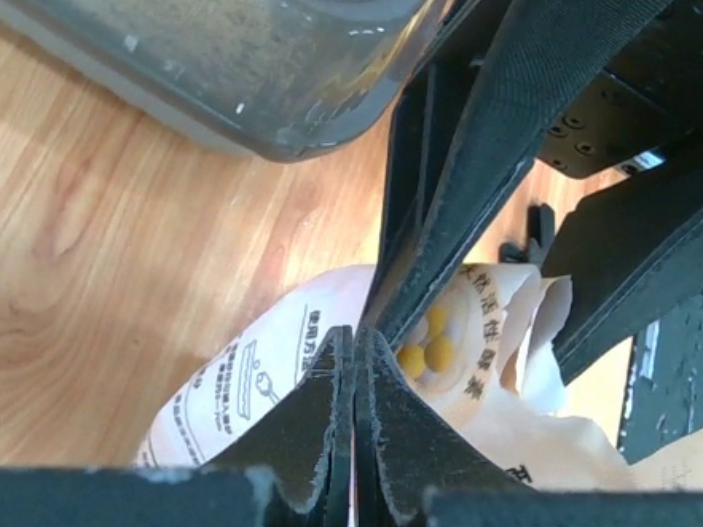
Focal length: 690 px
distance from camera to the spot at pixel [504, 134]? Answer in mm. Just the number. 138
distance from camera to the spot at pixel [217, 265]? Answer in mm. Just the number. 330
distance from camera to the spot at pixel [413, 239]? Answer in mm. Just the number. 163
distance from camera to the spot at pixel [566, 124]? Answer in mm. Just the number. 180
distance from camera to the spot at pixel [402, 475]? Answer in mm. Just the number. 74
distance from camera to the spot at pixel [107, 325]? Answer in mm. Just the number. 298
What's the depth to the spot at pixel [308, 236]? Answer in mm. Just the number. 361
